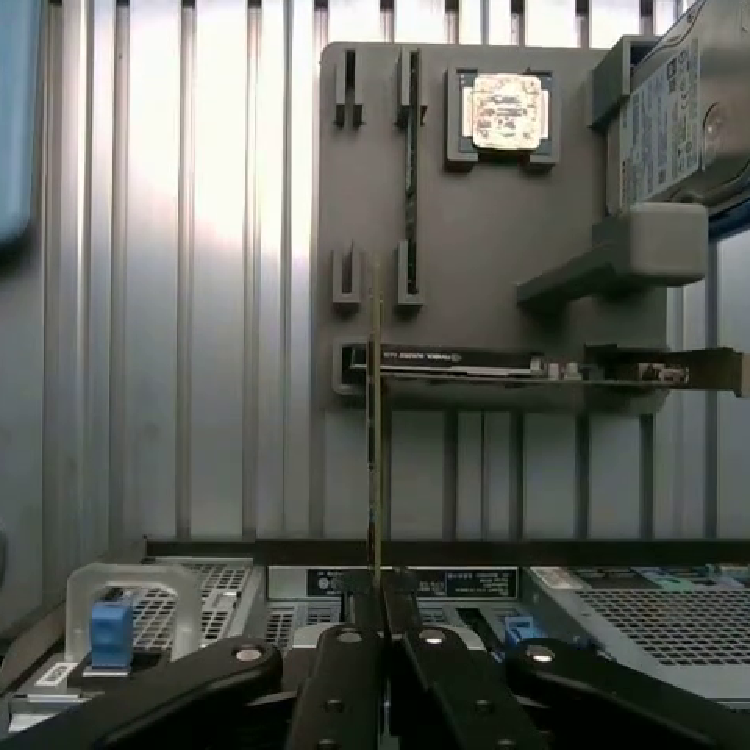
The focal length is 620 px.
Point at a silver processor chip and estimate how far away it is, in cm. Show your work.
Position in the image: (507, 113)
Opposite edges: (464, 112), (547, 112)
Apparent size = 547 - 464 = 83 px
True size ≈ 4.7 cm
Distance from the camera = focal length * true size / apparent size = 620 * 4.7 / 83 = 35.1 cm
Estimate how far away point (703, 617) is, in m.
0.272
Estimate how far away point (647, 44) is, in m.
0.325
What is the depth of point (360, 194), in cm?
36.0
